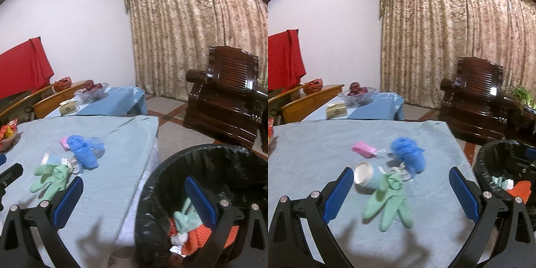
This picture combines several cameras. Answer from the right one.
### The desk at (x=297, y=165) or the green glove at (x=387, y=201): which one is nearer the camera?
the green glove

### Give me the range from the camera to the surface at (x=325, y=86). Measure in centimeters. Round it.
139 centimeters

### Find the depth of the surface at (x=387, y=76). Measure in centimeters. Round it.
240 centimeters

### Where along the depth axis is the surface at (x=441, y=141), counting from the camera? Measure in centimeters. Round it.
40 centimeters

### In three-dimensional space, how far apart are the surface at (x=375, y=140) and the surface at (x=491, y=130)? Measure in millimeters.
1206 millimeters

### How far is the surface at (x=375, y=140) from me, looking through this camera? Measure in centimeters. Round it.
43 centimeters

